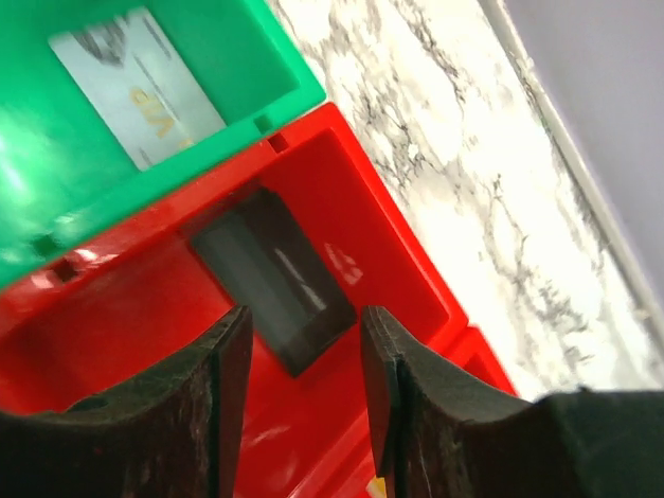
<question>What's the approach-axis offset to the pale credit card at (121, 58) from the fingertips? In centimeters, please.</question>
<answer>Still 14 cm.</answer>
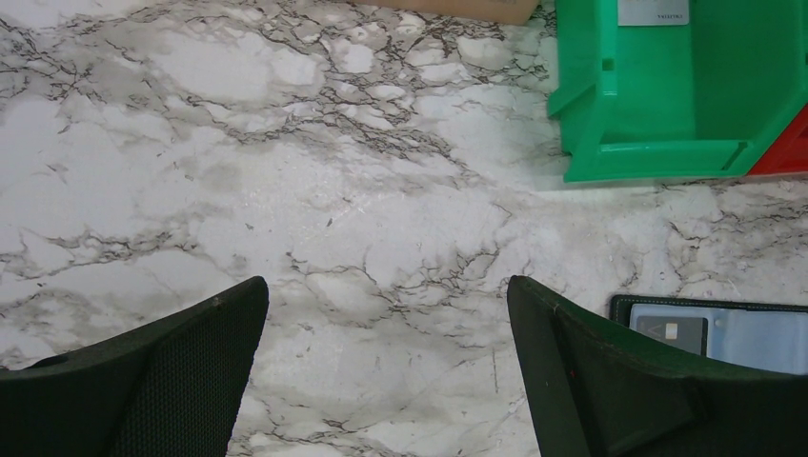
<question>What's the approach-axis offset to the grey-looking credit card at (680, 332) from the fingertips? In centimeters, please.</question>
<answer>Still 5 cm.</answer>
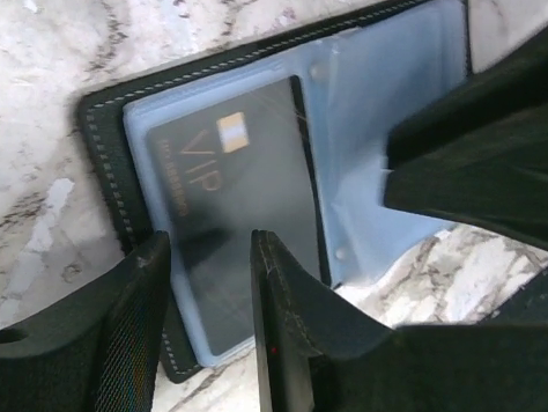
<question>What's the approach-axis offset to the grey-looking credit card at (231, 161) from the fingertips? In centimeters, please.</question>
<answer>Still 2 cm.</answer>
